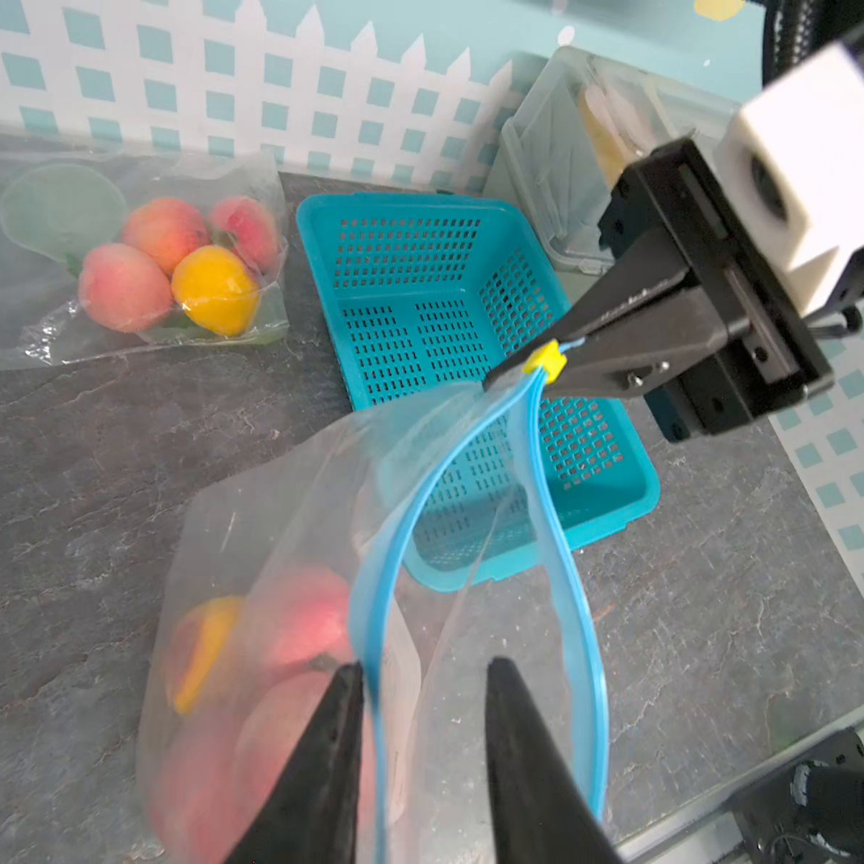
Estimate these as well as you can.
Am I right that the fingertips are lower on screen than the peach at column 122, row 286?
Yes.
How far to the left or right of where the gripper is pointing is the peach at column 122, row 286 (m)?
0.249 m left to line up with the peach at column 122, row 286.
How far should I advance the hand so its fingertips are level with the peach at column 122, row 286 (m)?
It's 0.340 m.
